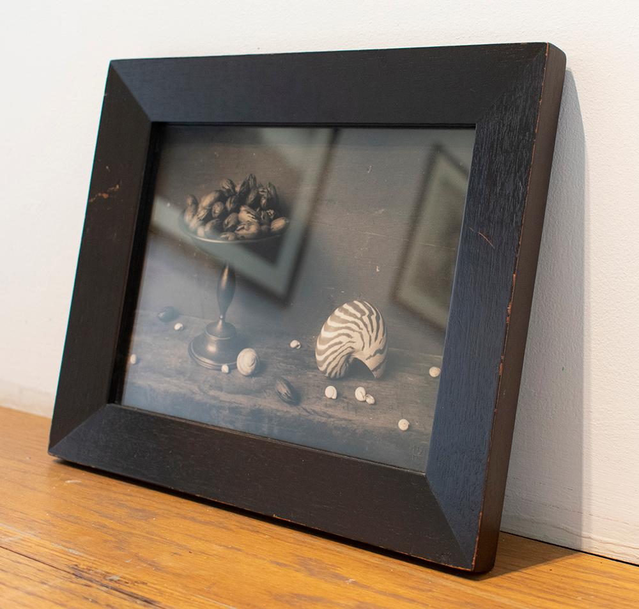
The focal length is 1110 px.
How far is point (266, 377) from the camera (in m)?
0.692
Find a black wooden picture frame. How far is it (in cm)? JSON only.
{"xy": [475, 311], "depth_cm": 62.4}
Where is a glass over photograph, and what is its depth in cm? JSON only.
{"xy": [302, 283], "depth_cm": 69.0}
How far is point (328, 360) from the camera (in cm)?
67.5
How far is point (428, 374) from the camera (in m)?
0.647
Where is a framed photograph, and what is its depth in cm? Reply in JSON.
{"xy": [314, 284], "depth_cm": 68.7}
